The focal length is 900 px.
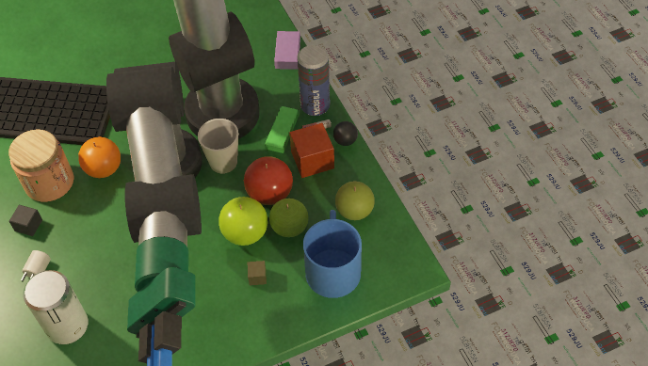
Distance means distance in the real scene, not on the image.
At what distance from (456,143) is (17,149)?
5.132ft

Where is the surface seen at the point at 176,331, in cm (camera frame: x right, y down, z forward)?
(-18.6, 18.8, 113.1)

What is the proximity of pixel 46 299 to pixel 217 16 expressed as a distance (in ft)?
1.63

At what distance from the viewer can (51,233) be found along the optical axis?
1.47m

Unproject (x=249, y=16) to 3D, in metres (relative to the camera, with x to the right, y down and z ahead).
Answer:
(-0.146, -0.325, 1.745)

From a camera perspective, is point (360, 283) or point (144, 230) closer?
point (144, 230)

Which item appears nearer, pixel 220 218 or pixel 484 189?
pixel 220 218

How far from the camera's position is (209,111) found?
1543mm

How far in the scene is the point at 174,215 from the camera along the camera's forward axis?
1.23 meters

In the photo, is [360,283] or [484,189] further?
[484,189]

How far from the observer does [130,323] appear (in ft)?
3.85

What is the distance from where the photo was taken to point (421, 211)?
259.1cm

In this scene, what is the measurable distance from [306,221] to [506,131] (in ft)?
4.77

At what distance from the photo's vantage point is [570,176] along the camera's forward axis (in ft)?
8.69

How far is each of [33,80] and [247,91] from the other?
1.325ft

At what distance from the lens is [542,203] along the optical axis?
259.7 cm

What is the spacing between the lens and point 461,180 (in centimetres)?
265.0

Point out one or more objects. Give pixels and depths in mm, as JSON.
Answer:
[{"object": "block", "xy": [282, 129], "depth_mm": 1565}, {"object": "cup", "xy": [218, 139], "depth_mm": 1534}, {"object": "cube", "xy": [25, 220], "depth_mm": 1449}, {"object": "mug", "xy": [332, 252], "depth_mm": 1437}]
